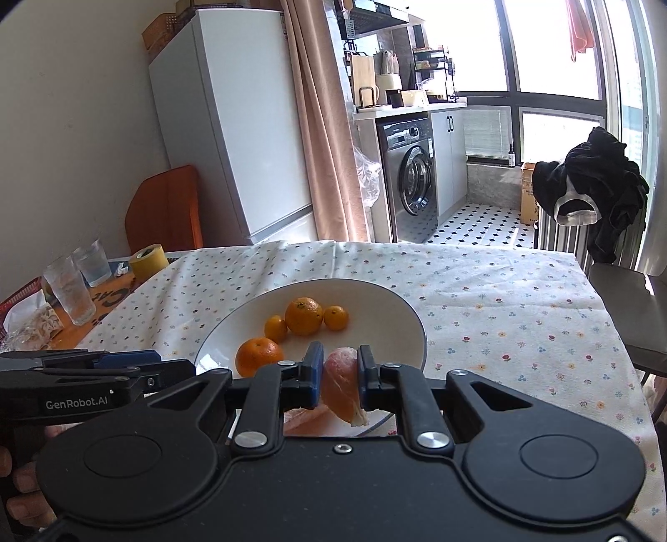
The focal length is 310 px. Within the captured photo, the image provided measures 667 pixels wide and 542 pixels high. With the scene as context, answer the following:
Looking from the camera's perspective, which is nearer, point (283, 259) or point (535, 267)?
point (535, 267)

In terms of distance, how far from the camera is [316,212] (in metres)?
1.27

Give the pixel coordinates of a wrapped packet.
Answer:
[31,327]

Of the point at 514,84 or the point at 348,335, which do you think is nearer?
the point at 348,335

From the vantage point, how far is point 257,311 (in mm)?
326

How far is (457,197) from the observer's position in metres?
2.38

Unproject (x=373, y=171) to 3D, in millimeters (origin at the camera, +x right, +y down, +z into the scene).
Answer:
(152, -508, 1461)

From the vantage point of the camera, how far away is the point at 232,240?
3.670ft

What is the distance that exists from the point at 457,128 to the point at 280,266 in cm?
233.7

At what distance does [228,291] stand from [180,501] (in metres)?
0.42

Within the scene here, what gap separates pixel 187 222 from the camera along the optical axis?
3.324 ft

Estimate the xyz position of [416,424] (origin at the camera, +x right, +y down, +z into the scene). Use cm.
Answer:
(1.6, 3.3, 6.2)

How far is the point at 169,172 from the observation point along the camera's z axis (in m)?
1.10

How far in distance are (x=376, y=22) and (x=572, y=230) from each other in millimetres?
1833

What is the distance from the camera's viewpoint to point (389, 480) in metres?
0.05

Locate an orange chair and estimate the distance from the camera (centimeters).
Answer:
[167,209], 106.7 centimeters

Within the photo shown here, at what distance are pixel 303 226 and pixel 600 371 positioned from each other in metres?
1.15

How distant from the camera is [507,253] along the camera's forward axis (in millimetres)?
400

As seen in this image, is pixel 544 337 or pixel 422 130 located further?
pixel 422 130
